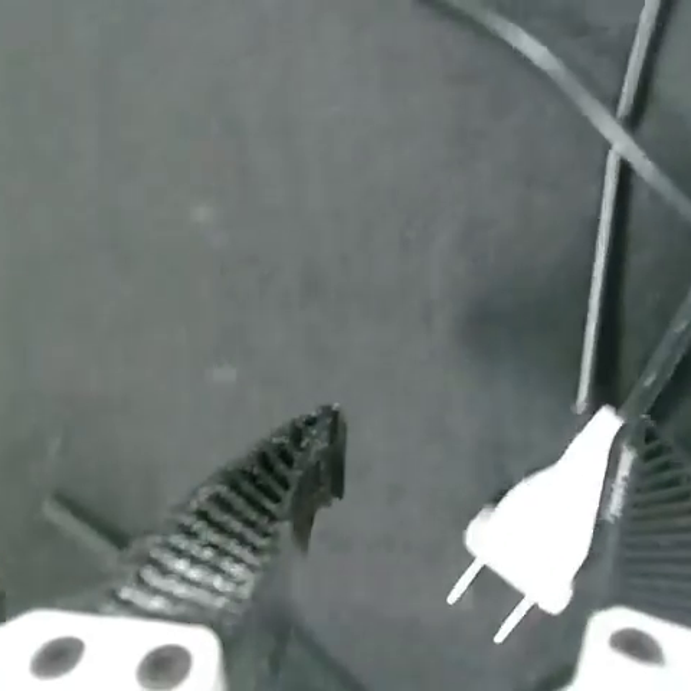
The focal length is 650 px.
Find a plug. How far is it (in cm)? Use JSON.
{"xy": [549, 526], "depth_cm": 13.6}
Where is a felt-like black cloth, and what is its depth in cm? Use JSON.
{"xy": [226, 216], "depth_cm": 16.6}
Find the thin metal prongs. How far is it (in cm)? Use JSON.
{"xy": [516, 621], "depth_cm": 15.1}
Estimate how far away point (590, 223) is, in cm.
13.4
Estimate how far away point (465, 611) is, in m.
0.155
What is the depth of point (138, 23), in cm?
16.9
